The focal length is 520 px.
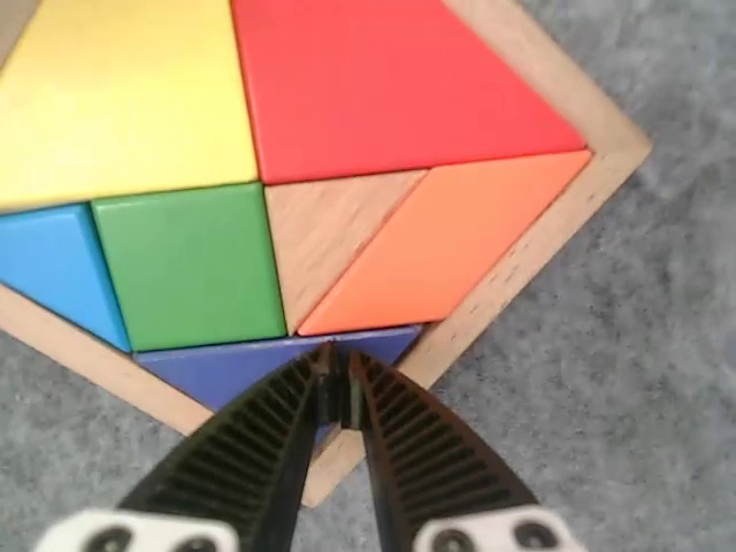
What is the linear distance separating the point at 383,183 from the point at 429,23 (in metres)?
0.031

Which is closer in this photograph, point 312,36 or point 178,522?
point 178,522

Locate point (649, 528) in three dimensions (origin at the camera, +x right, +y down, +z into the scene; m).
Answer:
(0.085, 0.076, 0.154)

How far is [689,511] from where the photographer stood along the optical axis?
15.3 centimetres

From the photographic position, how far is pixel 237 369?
125 millimetres

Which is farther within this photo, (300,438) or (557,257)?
(557,257)

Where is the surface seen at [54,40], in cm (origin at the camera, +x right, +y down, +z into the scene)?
(-5.8, -4.3, 9.8)

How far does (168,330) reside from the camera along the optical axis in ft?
0.392

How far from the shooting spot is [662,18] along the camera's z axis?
0.358ft

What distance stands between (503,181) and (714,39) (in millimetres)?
55

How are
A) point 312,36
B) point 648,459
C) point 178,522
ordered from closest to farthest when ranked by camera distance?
1. point 178,522
2. point 312,36
3. point 648,459

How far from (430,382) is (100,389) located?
0.082 m

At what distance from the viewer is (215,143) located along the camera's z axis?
104 mm

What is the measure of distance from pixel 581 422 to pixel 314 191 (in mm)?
95

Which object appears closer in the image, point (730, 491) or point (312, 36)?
point (312, 36)

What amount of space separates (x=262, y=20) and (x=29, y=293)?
3.05 inches

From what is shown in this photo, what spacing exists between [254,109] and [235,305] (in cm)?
4.3

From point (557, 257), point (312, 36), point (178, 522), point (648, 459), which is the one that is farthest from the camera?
point (648, 459)

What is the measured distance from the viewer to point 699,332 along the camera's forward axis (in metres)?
0.134

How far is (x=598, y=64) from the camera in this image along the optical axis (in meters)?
0.112

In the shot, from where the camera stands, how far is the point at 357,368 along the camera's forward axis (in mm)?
115

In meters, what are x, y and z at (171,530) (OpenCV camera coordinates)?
(-0.026, 0.036, 0.072)

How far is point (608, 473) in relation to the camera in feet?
0.481
